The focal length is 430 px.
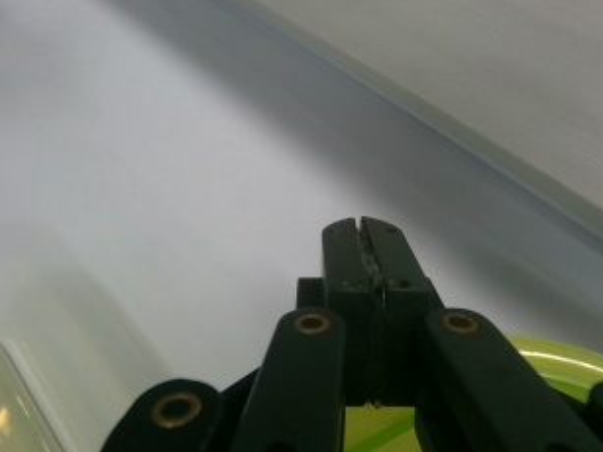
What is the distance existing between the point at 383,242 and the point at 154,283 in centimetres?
11.3

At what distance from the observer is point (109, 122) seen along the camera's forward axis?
0.706ft

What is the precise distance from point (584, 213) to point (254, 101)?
0.480 ft

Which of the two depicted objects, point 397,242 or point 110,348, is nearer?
point 397,242

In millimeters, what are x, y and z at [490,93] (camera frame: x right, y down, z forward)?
(75, -53, 166)

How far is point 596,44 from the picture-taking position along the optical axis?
168 millimetres

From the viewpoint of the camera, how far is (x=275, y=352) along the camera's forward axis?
2.55 inches

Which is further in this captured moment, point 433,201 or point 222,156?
point 222,156

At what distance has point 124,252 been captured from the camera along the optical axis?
0.184 metres

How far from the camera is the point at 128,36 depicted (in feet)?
0.783

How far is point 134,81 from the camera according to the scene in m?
0.224

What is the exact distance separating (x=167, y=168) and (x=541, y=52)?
0.551 ft

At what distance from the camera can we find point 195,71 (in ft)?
0.720

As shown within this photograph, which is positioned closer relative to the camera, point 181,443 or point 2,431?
point 181,443

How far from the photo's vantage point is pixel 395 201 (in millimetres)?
171

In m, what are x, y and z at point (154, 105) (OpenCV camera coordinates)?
(-0.073, -0.060, 0.215)

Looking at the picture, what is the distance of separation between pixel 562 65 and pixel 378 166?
0.275 feet

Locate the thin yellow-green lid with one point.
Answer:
[554,364]
